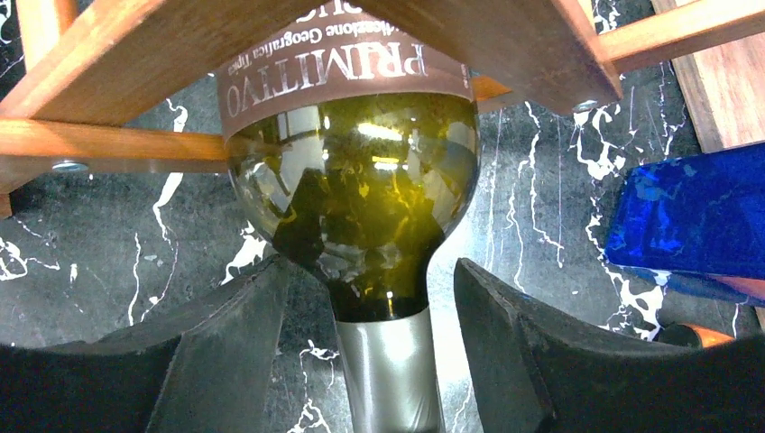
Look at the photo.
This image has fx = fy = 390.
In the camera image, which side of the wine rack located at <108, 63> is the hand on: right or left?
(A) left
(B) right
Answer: B
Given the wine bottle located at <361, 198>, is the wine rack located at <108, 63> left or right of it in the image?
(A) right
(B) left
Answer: B
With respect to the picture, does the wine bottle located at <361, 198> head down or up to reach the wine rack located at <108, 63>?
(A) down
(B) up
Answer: B
